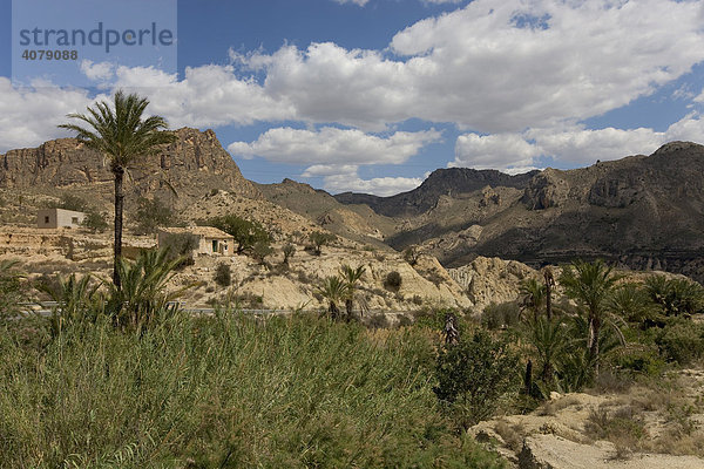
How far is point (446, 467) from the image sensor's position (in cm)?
690

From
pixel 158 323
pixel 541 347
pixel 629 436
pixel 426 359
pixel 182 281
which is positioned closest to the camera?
pixel 158 323

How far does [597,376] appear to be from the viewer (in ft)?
53.2

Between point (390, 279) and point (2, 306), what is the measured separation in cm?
3612

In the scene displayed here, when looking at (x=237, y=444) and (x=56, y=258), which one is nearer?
(x=237, y=444)

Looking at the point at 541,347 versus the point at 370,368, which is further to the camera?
the point at 541,347

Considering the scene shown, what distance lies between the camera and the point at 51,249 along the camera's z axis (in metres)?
37.7

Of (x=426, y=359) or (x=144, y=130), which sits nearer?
(x=426, y=359)

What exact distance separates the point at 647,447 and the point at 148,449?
10111 mm

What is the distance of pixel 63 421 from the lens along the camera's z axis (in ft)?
13.8

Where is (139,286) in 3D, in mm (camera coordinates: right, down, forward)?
(-5286, 1296, 10688)

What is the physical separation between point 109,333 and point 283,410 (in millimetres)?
4068

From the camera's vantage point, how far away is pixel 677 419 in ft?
35.3

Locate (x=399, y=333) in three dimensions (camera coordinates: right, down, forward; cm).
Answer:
(151, 316, 1370)

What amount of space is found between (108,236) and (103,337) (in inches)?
1772

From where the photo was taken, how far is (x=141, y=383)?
207 inches

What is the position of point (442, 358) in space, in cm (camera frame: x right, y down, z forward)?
(248, 338, 1177)

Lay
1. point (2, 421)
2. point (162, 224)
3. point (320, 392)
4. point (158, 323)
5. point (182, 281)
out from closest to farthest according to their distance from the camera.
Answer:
point (2, 421), point (320, 392), point (158, 323), point (182, 281), point (162, 224)

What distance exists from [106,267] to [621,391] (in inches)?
1274

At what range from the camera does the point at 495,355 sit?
40.1ft

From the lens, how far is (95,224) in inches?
1916

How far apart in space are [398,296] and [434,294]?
14.7 feet

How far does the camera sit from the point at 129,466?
4.03 metres
